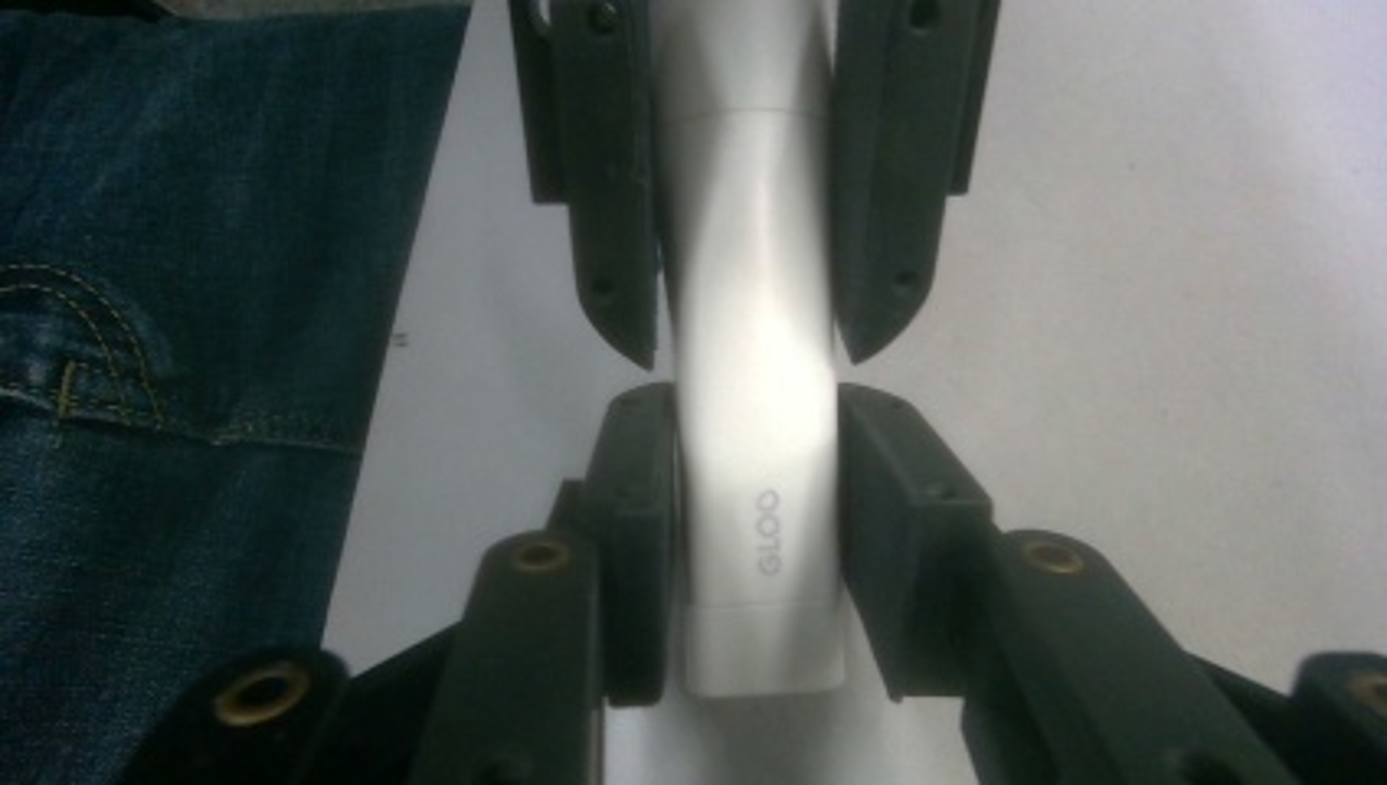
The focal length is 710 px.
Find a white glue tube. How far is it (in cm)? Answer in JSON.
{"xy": [744, 67], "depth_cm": 8.1}
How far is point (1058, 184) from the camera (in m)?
0.15
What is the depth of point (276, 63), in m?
0.22
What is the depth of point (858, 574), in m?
0.08
